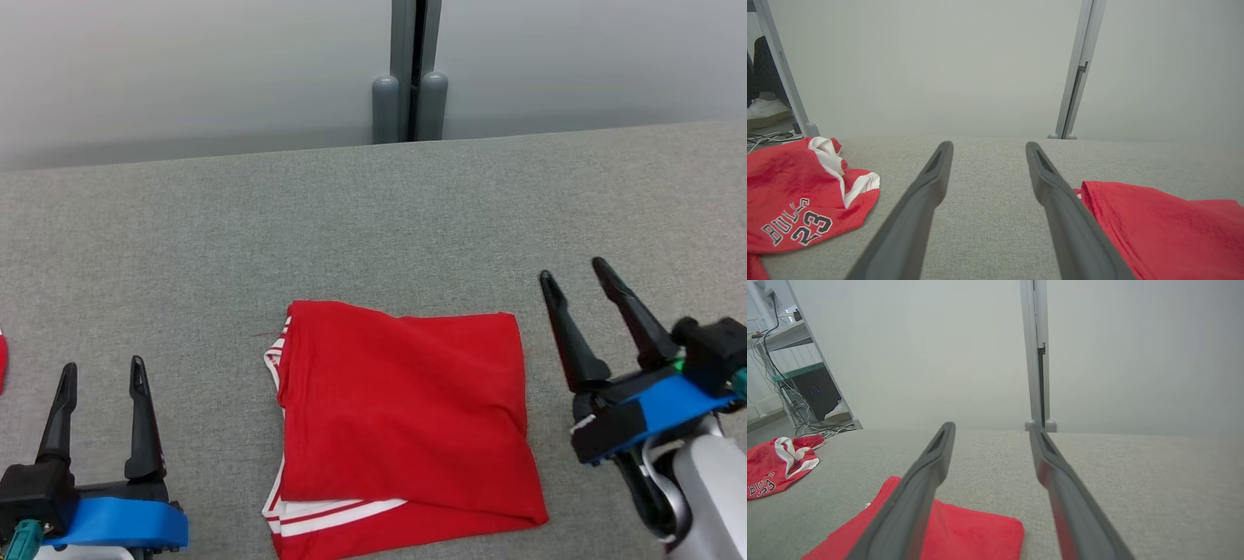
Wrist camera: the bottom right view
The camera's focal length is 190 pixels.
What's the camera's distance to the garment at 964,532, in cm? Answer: 18.0 centimeters
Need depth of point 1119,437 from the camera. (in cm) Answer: 34.2 centimeters
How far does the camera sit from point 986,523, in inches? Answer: 7.4 inches
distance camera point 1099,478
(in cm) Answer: 25.4 centimeters
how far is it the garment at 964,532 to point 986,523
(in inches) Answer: 0.9 inches
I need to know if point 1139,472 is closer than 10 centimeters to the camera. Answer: nope
